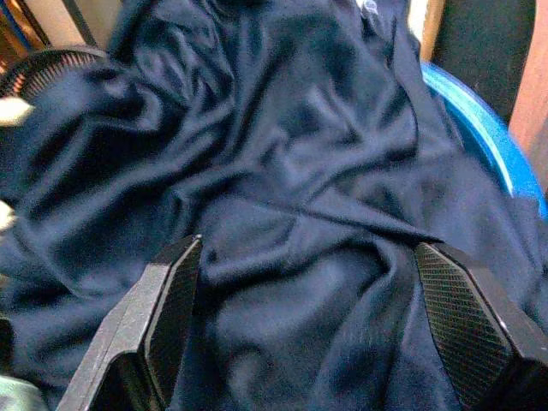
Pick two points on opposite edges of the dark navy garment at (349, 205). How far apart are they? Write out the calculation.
Physical size ≈ 20.8 cm
Edges: (13, 205), (536, 205)
Apparent size = 536 - 13 = 523 px
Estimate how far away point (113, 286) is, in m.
0.134
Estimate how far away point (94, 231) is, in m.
0.138
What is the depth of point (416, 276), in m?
0.112
